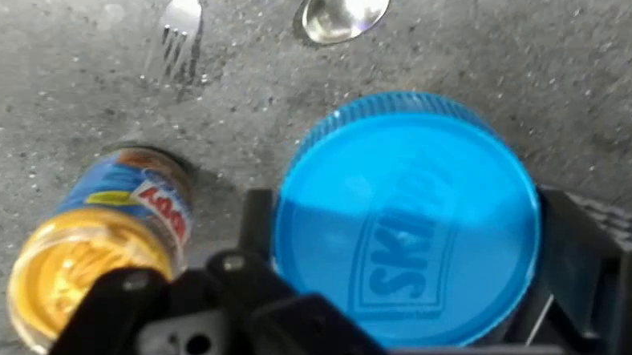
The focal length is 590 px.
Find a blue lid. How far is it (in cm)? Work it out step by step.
Pixel: (407, 219)
Opposite edges: (303, 147), (524, 293)
Apparent size = sqrt((524 - 303)**2 + (293 - 147)**2) = 265 px
Physical size ~ 7.2 cm
Distance from the camera = focal length * physical size / apparent size = 590 * 7.2 / 265 = 16.0 cm
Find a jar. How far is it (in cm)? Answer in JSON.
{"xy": [106, 224], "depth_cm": 26.3}
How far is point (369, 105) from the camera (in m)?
0.15
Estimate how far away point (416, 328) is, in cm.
16.2
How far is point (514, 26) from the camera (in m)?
0.36
